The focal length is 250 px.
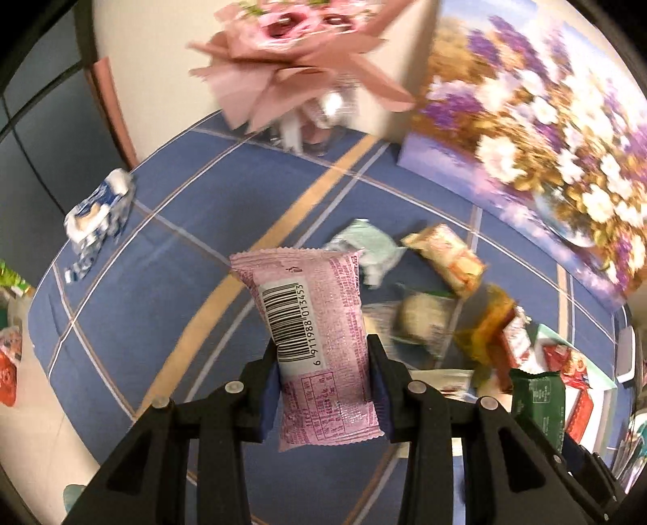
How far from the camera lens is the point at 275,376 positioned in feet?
0.30

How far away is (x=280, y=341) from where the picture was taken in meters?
0.10

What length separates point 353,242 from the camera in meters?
0.26

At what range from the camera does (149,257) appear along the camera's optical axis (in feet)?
0.90

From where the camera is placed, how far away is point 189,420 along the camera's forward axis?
0.06 meters

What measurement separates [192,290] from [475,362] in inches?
12.72

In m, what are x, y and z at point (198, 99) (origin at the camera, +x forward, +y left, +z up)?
(0.508, 0.356, 0.509)

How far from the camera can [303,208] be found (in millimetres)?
321

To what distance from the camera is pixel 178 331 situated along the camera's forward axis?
0.23m

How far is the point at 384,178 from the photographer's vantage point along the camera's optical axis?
362mm

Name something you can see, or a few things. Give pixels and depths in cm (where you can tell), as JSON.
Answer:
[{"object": "pink snack packet", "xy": [315, 323], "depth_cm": 9.6}, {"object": "blue-white packet", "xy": [99, 210]}]

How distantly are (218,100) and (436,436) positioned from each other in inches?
14.23

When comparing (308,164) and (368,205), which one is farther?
(308,164)

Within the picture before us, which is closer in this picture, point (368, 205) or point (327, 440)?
point (327, 440)

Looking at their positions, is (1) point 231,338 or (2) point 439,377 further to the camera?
(1) point 231,338

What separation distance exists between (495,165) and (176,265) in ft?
1.56

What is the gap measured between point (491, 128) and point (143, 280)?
52.6 cm

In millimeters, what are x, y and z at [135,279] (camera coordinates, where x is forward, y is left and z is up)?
(258, 246, -3)
